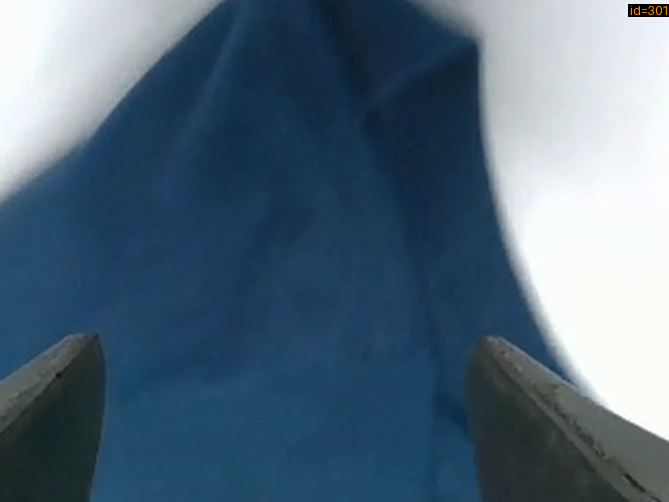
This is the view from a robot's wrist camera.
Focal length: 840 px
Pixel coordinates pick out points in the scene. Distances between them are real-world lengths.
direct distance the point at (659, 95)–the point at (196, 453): 0.15 m
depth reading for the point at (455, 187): 0.21 m
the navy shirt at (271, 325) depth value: 0.22 m
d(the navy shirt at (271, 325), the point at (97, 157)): 0.06 m
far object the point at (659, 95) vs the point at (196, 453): the point at (196, 453)
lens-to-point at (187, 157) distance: 0.22 m
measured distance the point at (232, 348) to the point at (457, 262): 0.07 m
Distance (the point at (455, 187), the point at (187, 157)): 0.07 m
